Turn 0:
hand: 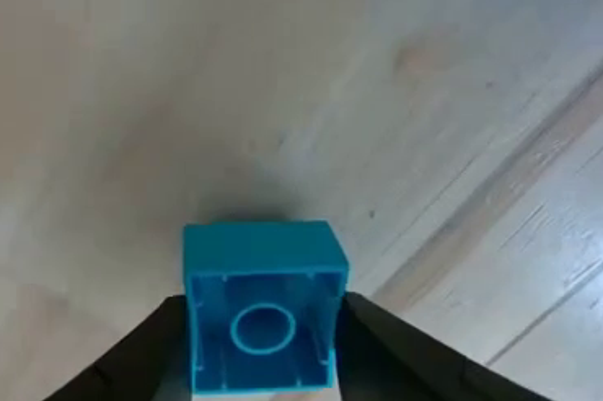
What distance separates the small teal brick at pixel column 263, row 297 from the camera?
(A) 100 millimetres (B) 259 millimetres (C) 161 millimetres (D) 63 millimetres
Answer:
A
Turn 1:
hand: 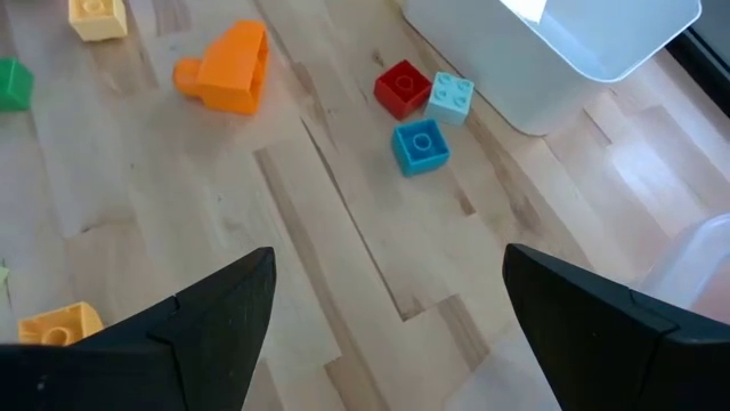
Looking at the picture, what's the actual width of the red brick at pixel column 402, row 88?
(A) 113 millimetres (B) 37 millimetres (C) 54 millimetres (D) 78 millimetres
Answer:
B
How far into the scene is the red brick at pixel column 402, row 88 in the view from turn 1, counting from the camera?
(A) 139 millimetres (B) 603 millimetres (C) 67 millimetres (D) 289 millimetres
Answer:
D
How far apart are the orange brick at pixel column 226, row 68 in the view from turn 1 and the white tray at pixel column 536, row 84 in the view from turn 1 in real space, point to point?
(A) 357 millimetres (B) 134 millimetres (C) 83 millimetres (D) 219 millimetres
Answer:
D
